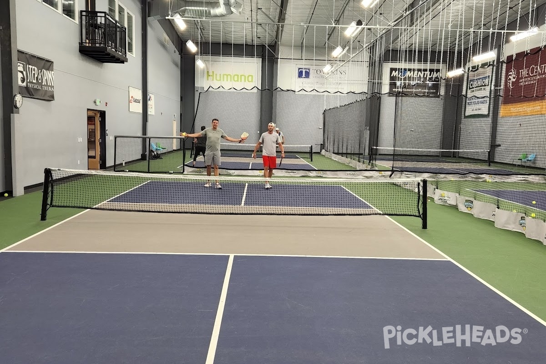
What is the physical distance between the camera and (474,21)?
21.0 m

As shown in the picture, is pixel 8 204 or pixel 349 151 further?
pixel 349 151

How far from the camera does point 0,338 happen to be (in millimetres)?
3254

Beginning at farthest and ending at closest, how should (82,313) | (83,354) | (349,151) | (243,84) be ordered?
(243,84) > (349,151) > (82,313) > (83,354)

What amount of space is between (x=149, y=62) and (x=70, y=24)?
7915 mm

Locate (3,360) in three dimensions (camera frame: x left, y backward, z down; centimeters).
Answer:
(198, -296, 131)

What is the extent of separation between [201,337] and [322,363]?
1016mm

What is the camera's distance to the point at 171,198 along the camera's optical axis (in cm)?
952

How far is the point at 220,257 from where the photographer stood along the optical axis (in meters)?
5.38

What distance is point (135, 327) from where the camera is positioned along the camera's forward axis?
348 centimetres

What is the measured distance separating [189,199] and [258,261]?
4.68 meters

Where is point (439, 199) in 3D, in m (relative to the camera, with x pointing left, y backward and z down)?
(-4.04, -9.77, 0.44)

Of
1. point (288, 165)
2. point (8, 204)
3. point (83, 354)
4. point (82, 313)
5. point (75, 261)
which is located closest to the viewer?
point (83, 354)

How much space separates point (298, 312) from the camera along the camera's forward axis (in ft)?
12.7

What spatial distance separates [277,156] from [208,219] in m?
15.7

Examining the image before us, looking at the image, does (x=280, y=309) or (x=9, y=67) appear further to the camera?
(x=9, y=67)

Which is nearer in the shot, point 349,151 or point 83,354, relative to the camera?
point 83,354

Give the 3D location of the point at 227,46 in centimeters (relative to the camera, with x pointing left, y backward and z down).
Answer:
(327, -2880, -971)

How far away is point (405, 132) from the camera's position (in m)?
27.8

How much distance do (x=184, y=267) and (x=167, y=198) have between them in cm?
477

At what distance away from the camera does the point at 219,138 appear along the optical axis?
10805 millimetres

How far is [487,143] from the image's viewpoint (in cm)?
2356

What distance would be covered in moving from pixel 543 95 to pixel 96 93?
17.9 metres
